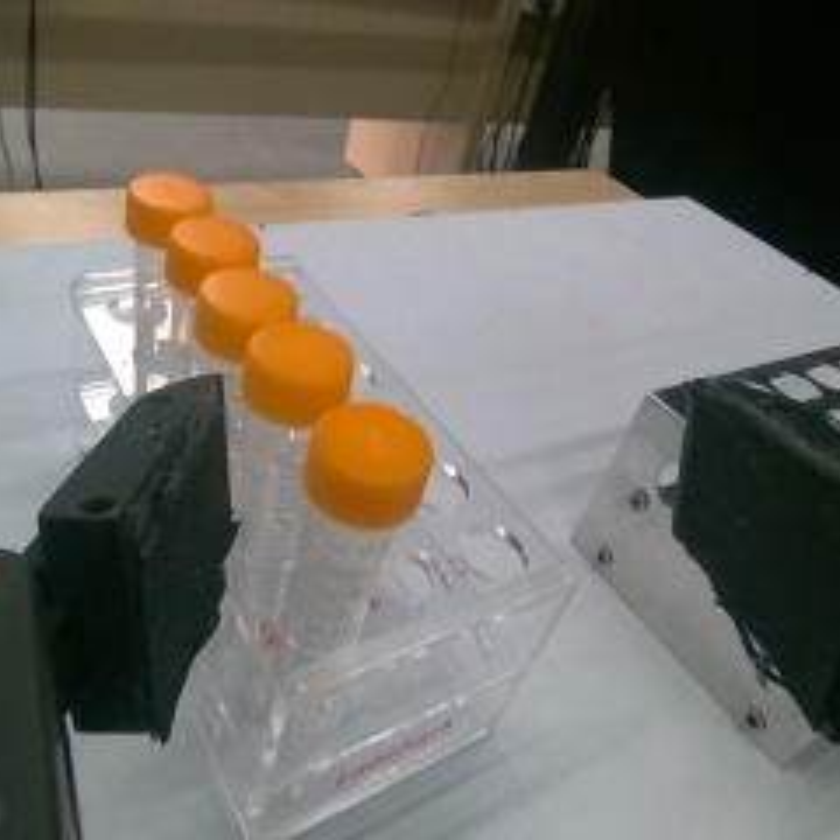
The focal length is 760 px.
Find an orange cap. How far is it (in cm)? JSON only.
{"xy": [369, 460], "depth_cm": 12.3}
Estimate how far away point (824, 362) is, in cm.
29.2
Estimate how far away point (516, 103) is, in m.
1.847
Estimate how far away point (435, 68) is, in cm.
171.5
